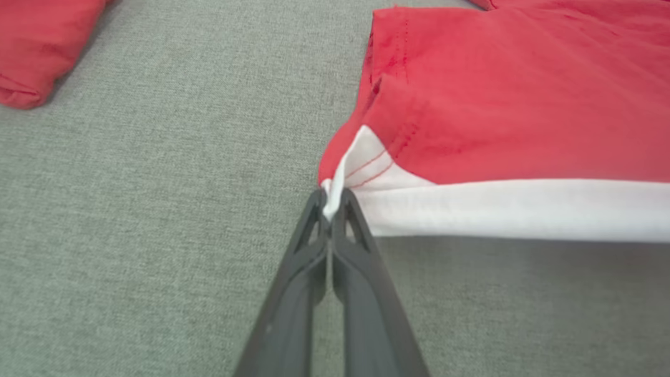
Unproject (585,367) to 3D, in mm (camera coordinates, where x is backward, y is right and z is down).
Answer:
(-126, 93, 66)

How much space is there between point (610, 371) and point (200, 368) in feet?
0.490

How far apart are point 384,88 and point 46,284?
0.163m

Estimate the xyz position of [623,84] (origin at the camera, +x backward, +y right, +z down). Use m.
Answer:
(-0.201, 0.170, -0.061)

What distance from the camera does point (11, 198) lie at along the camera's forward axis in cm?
13.6

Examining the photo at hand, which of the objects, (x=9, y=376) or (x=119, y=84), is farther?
(x=119, y=84)

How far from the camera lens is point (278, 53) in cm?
19.7

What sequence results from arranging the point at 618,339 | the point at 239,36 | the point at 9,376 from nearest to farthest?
the point at 9,376 → the point at 618,339 → the point at 239,36

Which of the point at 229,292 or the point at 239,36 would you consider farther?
the point at 239,36

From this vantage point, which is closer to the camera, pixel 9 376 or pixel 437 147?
pixel 9 376

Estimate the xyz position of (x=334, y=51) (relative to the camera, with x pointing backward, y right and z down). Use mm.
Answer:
(-203, 0, -81)

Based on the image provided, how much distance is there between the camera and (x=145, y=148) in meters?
0.154

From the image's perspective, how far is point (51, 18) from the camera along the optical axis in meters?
0.169

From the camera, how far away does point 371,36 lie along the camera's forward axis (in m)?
0.210

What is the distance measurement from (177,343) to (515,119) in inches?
7.15

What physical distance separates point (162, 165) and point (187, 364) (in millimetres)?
83

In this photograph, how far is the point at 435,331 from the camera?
128mm

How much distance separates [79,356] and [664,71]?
0.339 meters

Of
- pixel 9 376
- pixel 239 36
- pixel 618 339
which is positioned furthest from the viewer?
pixel 239 36

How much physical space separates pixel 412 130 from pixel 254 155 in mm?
75

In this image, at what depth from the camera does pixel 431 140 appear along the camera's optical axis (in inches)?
6.51

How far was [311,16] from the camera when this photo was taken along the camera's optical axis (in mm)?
223

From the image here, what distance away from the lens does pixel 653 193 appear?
0.426ft
